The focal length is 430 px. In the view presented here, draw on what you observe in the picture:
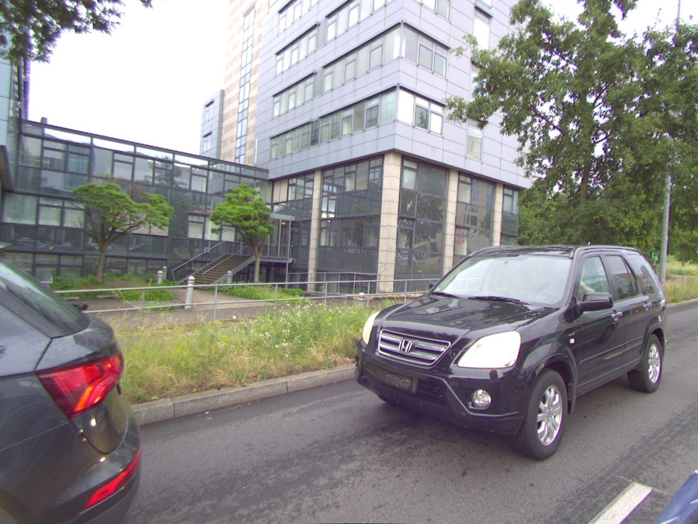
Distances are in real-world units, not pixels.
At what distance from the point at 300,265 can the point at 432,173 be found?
11668 millimetres

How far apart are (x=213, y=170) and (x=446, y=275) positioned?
3081cm

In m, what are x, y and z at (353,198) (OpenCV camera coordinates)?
(0.30, -3.84, 26.93)

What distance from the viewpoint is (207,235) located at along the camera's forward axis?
3312cm

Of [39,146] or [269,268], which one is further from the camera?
[269,268]

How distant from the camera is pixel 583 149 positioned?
1178cm

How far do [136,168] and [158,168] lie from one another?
18.1ft

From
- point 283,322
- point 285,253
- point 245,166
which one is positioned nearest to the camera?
point 283,322

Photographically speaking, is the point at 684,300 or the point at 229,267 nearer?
the point at 684,300

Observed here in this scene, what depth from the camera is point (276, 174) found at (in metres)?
34.3

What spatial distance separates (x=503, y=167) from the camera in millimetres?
29170

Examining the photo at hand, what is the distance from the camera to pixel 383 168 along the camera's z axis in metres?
24.6

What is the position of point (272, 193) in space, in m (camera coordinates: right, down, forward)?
(-6.29, -5.42, 35.85)

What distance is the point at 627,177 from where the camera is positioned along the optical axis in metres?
13.0

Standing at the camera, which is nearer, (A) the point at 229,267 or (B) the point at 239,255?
(A) the point at 229,267

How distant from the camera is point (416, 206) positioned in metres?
25.3

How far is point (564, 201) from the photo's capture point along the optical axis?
1492 centimetres

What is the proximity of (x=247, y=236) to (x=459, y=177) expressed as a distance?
13.8 metres

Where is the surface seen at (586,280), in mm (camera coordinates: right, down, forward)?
(2477, 189, 4451)

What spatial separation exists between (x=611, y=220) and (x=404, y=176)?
14.7m

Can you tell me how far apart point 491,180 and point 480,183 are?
4.23 feet

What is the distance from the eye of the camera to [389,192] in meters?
23.9

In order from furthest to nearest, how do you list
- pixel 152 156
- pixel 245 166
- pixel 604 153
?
pixel 245 166 > pixel 152 156 > pixel 604 153
